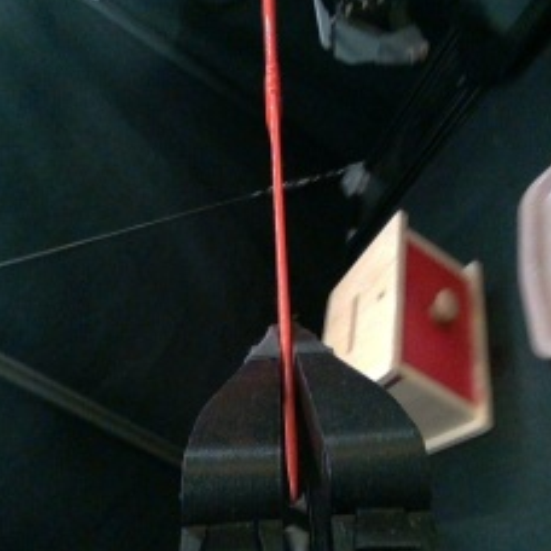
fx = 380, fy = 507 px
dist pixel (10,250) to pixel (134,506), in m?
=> ~0.368 meters
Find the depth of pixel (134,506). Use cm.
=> ~56.4 centimeters
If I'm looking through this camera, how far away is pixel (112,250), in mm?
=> ~668 millimeters
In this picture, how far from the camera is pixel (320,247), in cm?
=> ~84.4 centimeters
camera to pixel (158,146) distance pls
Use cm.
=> ~77.1 centimeters
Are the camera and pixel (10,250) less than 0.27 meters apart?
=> Nope
